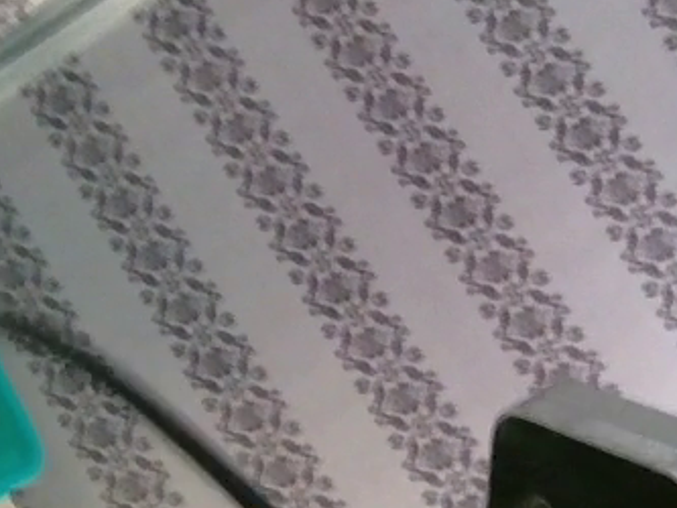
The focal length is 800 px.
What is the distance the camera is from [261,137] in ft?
2.508

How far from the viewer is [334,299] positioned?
749 millimetres

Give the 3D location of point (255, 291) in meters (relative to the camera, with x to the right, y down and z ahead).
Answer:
(-0.078, 0.036, 0.760)

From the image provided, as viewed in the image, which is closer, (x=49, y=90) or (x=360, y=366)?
(x=360, y=366)

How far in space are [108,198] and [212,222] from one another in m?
0.107

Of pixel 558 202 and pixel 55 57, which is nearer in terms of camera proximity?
pixel 558 202

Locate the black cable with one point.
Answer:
[129, 383]

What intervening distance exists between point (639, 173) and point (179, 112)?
1.419 feet

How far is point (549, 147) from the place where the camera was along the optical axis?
0.726 metres

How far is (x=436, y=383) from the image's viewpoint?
73.3 centimetres

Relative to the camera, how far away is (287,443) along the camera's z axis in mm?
750

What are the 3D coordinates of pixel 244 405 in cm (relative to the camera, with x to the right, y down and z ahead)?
(-8.8, 14.3, 75.7)

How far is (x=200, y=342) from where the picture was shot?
76.5 cm

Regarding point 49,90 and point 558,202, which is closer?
point 558,202

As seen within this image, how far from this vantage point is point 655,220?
27.97 inches

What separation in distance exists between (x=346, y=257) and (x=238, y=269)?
10.4 cm

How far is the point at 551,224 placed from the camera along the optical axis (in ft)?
2.374

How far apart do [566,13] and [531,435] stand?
25.55 inches
